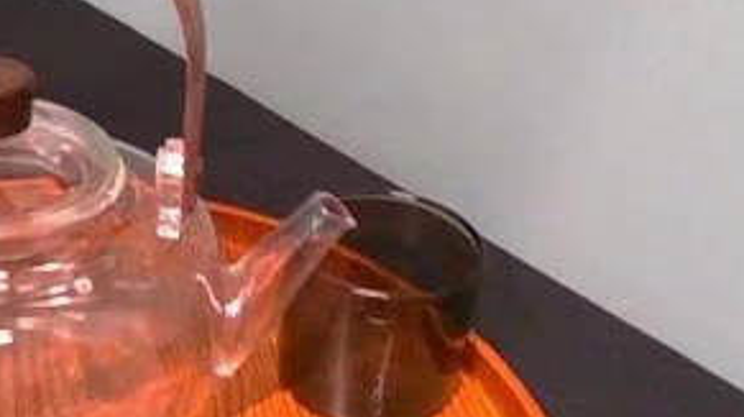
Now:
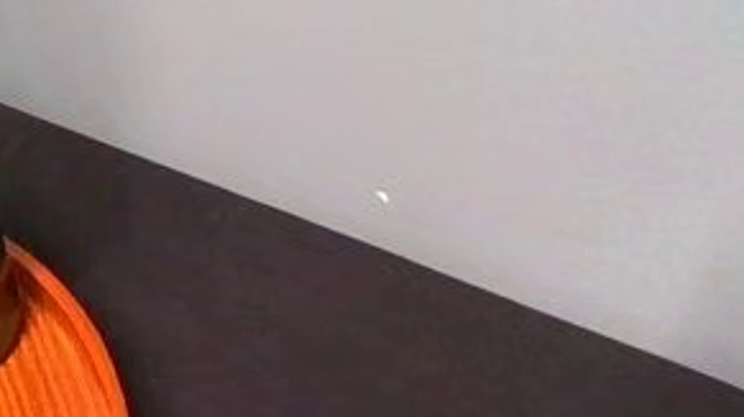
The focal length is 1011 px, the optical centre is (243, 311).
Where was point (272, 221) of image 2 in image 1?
[645, 345]
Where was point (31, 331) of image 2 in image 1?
[463, 395]
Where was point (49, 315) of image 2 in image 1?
[481, 387]
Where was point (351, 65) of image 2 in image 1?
out of view
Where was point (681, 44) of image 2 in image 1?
out of view
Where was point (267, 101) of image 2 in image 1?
[675, 245]
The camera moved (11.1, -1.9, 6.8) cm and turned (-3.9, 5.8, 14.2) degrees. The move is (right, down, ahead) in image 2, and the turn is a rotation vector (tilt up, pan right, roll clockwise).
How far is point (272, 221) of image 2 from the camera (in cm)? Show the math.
In image 1: (645, 345)
Lens distortion: small
Without the rotation = (645, 345) rotated by (3.9, -5.8, -14.2) degrees = (521, 193)
Disparity in x = 521 - 272 = 249 px
Pixels from centre = 521 - 243 = 278 px
Depth = (focal length * move right - pixels from centre * move ahead) / disparity = (1011 * 11.1 - 278 * 6.8) / 249 = (11222.1 - 1890.4) / 249 = 9331.7 / 249 = 37.5 cm
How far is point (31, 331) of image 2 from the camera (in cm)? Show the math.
In image 1: (463, 395)
Lens distortion: small
Without the rotation = (463, 395) rotated by (3.9, -5.8, -14.2) degrees = (364, 283)
Disparity in x = 364 - 31 = 333 px
Pixels from centre = 364 - 243 = 121 px
Depth = (focal length * move right - pixels from centre * move ahead) / disparity = (1011 * 11.1 - 121 * 6.8) / 333 = (11222.1 - 822.8) / 333 = 10399.3 / 333 = 31.2 cm
